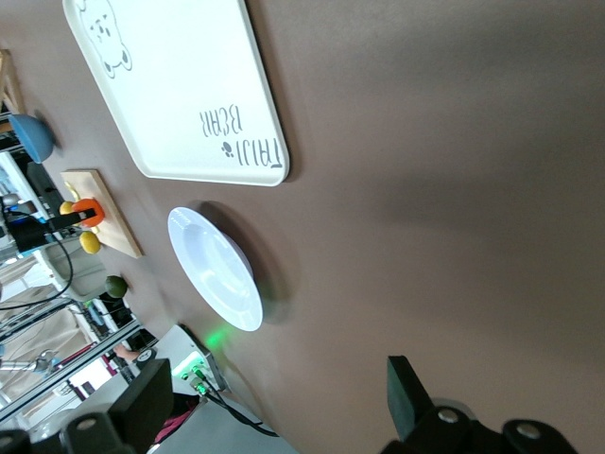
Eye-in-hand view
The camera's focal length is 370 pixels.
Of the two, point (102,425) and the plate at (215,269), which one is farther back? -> The plate at (215,269)
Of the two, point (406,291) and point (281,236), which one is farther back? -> Point (281,236)
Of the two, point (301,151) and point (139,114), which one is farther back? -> Point (139,114)
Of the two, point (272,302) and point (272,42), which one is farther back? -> Point (272,302)
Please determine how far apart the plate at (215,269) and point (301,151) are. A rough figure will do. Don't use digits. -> Thirty-four centimetres
